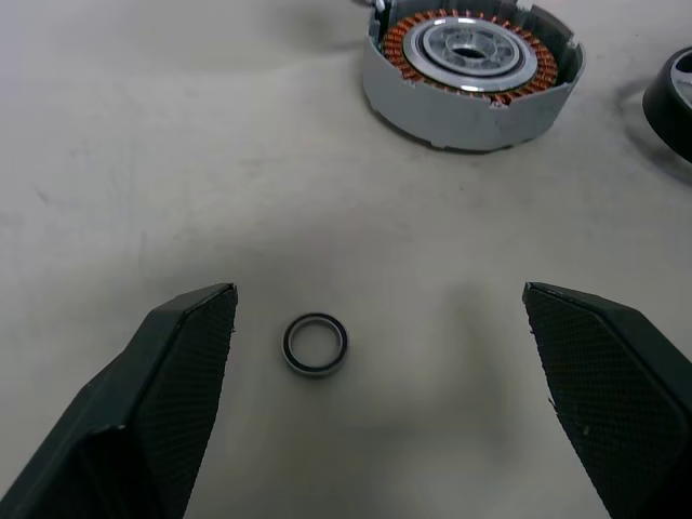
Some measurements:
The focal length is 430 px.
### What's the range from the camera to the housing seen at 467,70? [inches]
I'd estimate 6.7 inches.

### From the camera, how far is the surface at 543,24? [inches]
7.5 inches.

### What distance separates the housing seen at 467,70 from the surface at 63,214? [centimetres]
I get 16.3 centimetres.

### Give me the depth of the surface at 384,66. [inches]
Estimated at 6.5 inches.

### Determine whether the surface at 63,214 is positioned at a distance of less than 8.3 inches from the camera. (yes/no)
Yes

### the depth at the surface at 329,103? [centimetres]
It's roughly 18.9 centimetres from the lens.

